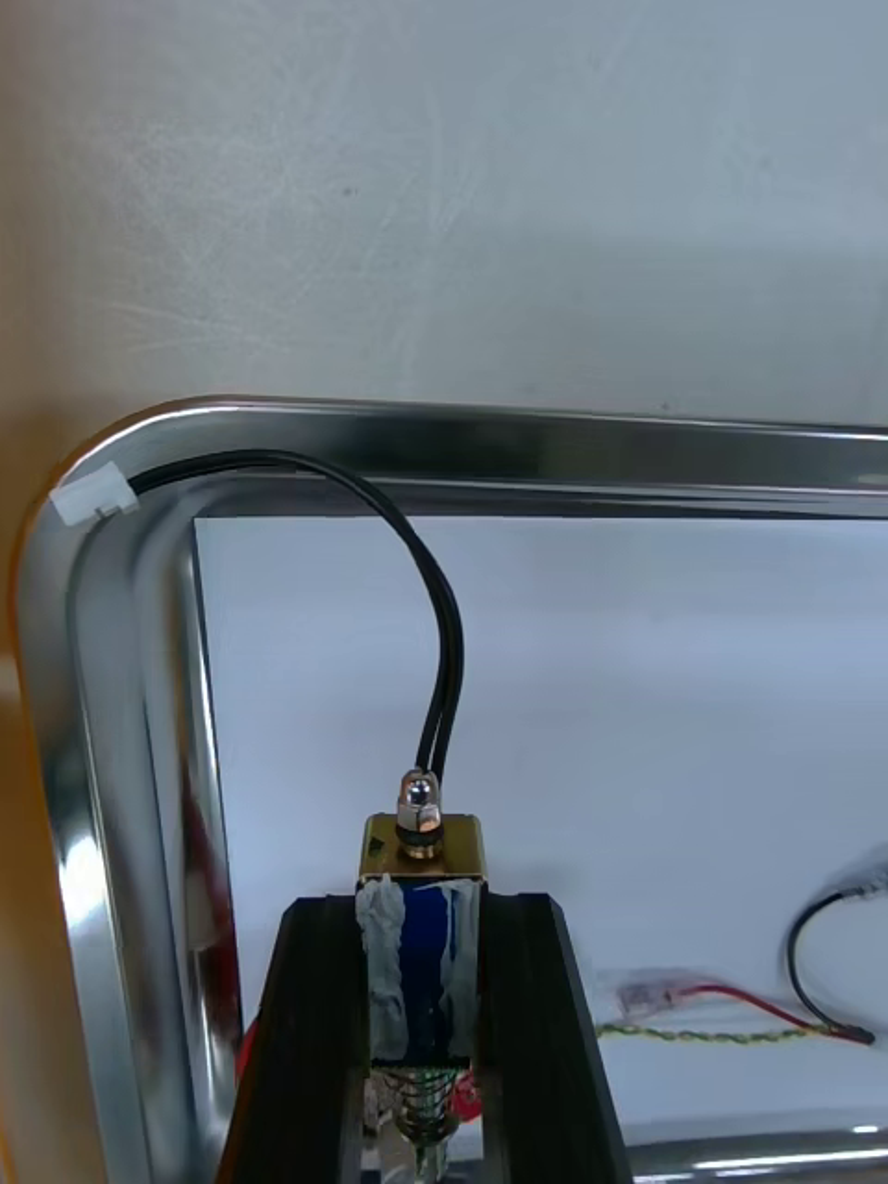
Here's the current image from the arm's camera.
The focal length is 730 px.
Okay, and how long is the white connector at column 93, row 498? about 12 mm
